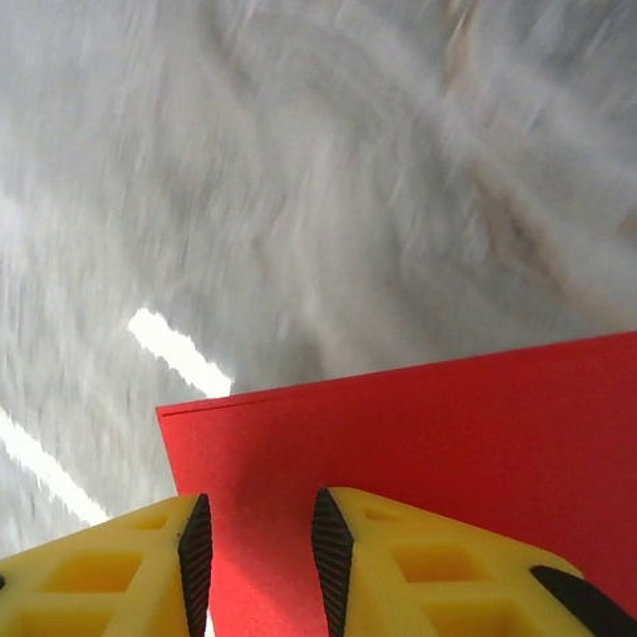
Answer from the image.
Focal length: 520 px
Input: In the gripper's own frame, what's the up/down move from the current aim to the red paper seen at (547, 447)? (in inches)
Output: 0.8 inches up.
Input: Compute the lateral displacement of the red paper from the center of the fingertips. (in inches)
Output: 1.7 inches right.
